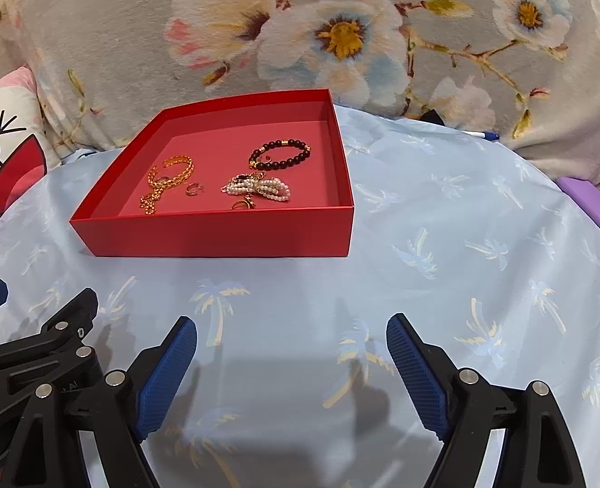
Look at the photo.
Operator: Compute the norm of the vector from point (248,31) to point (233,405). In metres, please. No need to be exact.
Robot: 0.43 metres
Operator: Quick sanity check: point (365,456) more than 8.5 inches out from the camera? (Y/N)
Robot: N
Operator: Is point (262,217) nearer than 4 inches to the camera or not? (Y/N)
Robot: N
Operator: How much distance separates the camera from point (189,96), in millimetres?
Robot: 395 millimetres
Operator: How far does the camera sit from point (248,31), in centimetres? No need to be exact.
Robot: 31 centimetres
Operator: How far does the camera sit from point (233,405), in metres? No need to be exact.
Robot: 0.13 metres
